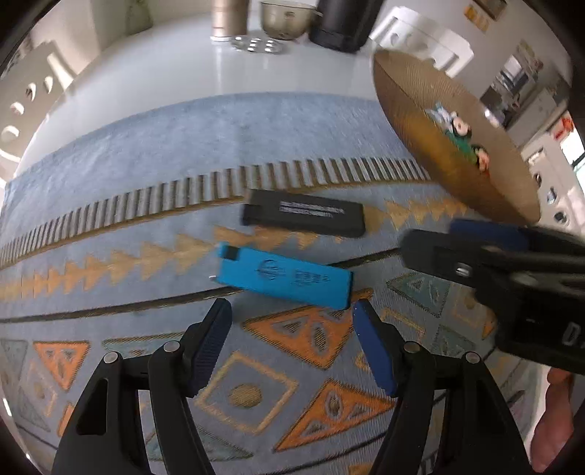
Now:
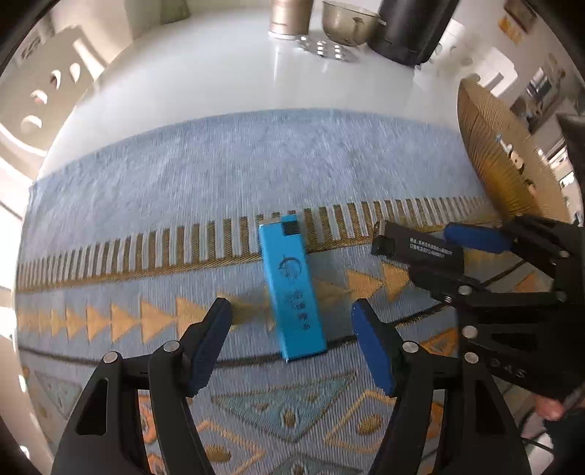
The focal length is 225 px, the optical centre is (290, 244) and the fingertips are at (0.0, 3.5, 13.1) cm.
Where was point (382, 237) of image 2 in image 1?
[250, 204]
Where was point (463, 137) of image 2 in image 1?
[382, 105]
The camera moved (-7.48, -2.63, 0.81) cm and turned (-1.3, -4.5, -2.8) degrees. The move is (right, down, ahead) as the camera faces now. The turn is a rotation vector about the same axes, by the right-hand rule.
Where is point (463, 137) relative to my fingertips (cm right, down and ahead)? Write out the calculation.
In image 1: (382, 105)
Lens distortion: too large to triangulate
Estimated depth ≈ 16.5 cm
Right of the camera ≈ 18.4 cm
Down from the camera ≈ -11.3 cm
From the fingertips = (right, down, depth) - fingertips = (18.4, -11.3, 16.5) - (0.0, 3.5, 13.1) = (18.4, -14.8, 3.4) cm
Is that point where the fingertips would close? no
